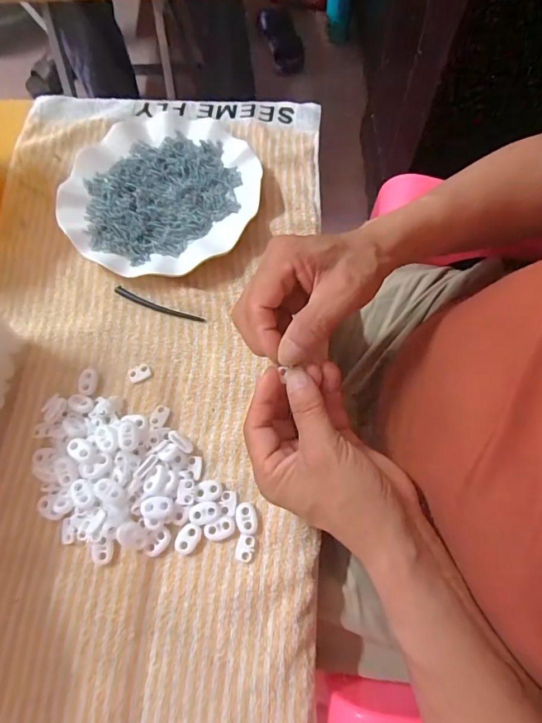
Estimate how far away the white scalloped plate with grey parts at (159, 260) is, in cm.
40.0
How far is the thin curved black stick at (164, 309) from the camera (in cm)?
37.6
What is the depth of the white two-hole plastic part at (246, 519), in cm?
31.1
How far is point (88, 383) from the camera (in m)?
0.349
